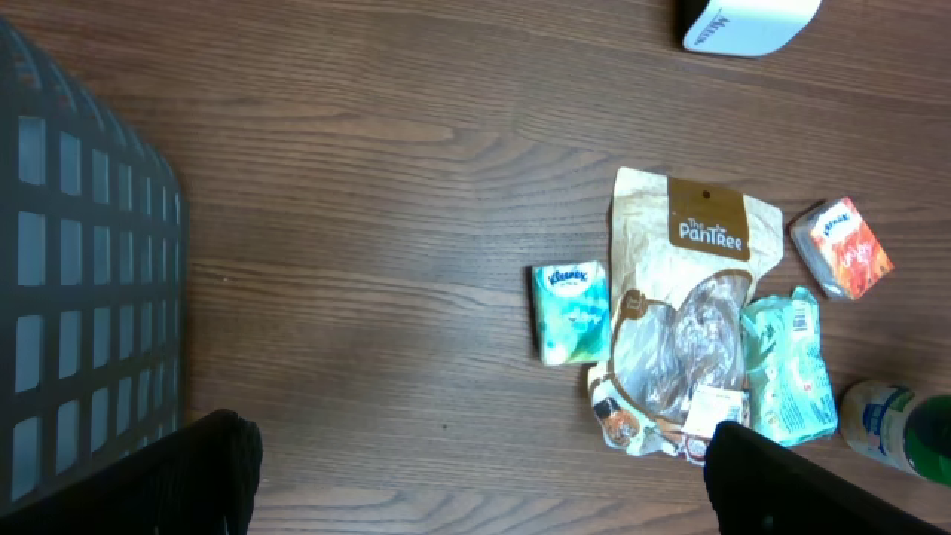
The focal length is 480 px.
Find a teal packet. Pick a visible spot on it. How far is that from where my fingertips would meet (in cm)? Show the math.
Where the fingertips would meet: pixel (473, 439), depth ≈ 9.5 cm
Teal packet: pixel (794, 416), depth ≈ 38.6 cm
Ahead = object depth − fingertip depth = 38.6 − 9.5 = 29.1 cm
Right of the fingertips ≈ 25.6 cm
Down from the fingertips ≈ 8.6 cm
Total distance = √(ahead² + right² + down²) = √(29.1² + 25.6² + 8.6²) = 39.7 cm
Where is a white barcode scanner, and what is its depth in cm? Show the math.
Position in the image: (745, 28)
Edge pixels: (688, 28), (801, 28)
Span in pixels = 801 − 688 = 113 px
True span ≈ 8.8 cm
Depth = focal length × true span / span in pixels = 480 × 8.8 / 113 = 37.4 cm
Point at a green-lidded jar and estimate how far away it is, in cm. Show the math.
Position in the image: (896, 418)
Edge pixels: (892, 465), (907, 388)
Span in pixels = √((907 − 892)² + (465 − 388)²) = 78 px
True span ≈ 6.3 cm
Depth = focal length × true span / span in pixels = 480 × 6.3 / 78 = 38.8 cm
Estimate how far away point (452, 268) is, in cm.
37.9
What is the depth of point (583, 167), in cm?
39.7
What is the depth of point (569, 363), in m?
0.391
